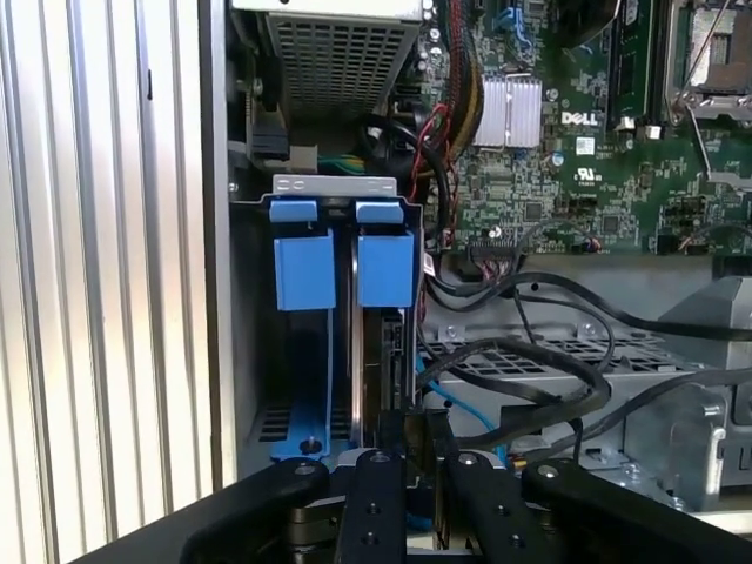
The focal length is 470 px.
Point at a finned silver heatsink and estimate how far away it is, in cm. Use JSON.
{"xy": [512, 99], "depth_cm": 30.0}
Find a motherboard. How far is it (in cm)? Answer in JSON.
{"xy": [643, 170], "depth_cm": 32.2}
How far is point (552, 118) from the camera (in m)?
0.311
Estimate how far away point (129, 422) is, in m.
0.313
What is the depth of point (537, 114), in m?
0.303
